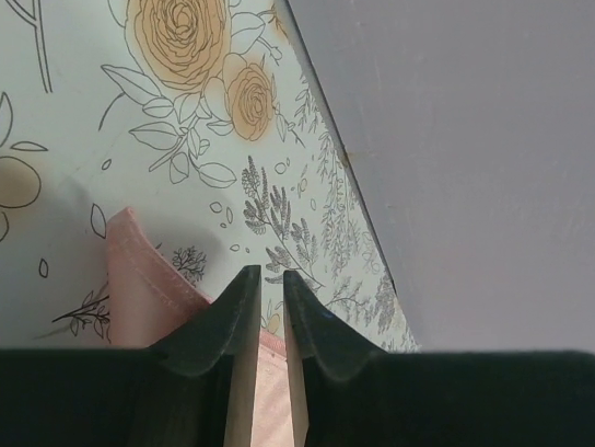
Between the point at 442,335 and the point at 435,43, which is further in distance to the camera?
the point at 442,335

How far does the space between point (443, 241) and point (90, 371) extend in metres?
0.320

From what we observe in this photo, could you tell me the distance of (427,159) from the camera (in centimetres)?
25.1

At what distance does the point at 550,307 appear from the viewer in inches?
13.70

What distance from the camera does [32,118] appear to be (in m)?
0.090

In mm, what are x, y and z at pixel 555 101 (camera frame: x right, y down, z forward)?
(106, -50, 181)

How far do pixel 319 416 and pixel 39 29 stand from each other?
9.3cm

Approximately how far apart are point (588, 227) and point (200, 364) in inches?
9.81

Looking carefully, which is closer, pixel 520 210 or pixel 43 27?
pixel 43 27

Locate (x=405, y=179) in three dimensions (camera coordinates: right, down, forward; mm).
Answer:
(68, -28, 277)

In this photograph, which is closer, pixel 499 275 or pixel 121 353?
pixel 121 353

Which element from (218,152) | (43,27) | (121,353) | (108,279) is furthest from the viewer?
(218,152)

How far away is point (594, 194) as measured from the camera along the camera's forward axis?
0.220 metres

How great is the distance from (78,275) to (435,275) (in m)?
0.333

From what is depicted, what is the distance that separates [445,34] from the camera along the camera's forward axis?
0.175 meters

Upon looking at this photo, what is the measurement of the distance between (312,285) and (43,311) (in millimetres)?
151

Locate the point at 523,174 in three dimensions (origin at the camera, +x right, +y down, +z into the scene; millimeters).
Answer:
(117, -25, 228)

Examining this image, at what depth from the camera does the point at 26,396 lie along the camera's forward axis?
3.0 centimetres

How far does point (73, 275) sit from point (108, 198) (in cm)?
2.2

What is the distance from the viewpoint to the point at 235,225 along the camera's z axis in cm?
16.2

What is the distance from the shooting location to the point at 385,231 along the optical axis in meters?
0.353

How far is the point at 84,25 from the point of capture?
96 mm

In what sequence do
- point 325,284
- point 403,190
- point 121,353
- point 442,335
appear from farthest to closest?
point 442,335 → point 403,190 → point 325,284 → point 121,353
